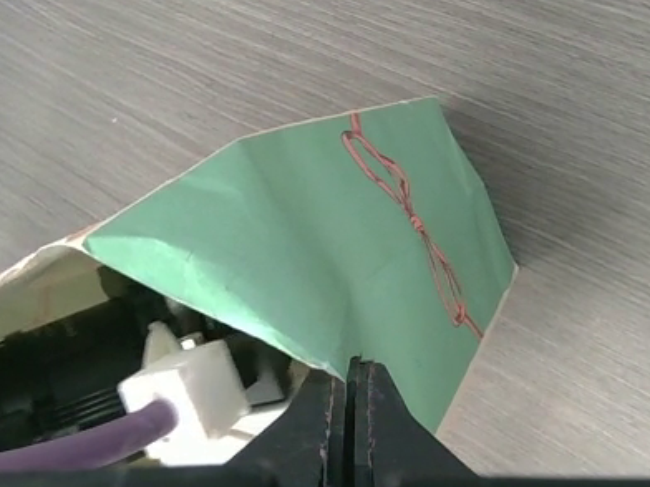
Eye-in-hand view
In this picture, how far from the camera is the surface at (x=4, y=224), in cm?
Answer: 60.1 cm.
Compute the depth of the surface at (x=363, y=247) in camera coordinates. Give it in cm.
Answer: 17.2 cm.
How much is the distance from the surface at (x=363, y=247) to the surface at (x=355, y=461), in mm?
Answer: 91 mm.
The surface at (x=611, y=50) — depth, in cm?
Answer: 33.1 cm.
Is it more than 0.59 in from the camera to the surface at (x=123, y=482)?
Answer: Yes.
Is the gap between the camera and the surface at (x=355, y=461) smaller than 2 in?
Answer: No.
